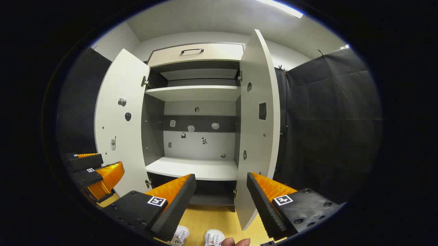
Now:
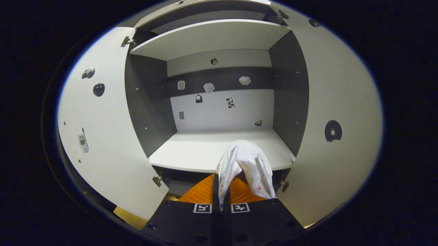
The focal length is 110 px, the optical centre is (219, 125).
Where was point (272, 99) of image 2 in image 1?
[233, 140]
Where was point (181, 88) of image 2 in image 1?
[172, 126]
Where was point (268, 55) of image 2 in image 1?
[234, 106]
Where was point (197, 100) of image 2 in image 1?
[182, 136]
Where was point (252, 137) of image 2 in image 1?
[216, 163]
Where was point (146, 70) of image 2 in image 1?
[153, 109]
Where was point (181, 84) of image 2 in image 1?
[172, 123]
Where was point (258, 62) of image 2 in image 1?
[226, 112]
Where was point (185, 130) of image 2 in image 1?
[170, 155]
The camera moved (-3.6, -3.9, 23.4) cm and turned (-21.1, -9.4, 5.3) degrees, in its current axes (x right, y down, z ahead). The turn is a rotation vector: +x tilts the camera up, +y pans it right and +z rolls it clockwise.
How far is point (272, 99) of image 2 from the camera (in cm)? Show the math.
Same point in image 1: (233, 140)
Lens distortion: too large to triangulate
Estimated depth ≈ 45.5 cm
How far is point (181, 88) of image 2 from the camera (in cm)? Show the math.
Same point in image 1: (172, 126)
Lens distortion: too large to triangulate
Estimated depth ≈ 47.6 cm
